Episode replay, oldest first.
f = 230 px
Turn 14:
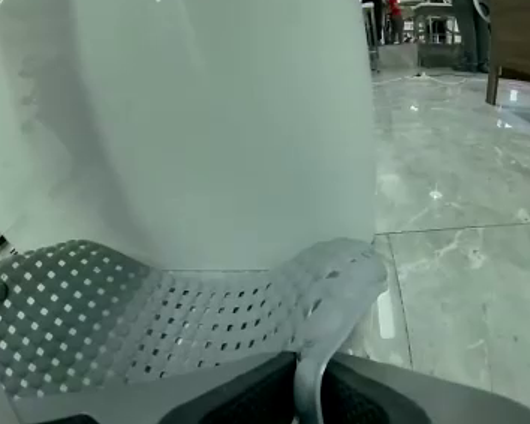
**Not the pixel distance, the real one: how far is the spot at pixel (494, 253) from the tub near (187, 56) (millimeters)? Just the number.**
451

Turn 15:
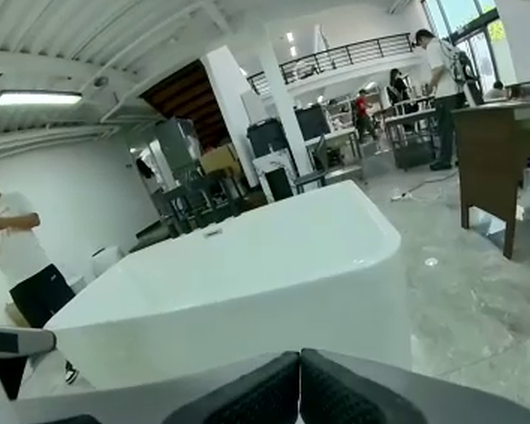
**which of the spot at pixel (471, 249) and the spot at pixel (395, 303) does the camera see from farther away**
spot at pixel (471, 249)

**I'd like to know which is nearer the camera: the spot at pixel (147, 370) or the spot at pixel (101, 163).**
spot at pixel (147, 370)

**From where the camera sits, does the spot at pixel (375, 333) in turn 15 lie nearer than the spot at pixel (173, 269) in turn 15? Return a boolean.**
true

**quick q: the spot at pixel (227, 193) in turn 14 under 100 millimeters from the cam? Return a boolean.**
false

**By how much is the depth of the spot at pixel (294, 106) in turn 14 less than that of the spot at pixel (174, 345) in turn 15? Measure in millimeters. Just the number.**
308

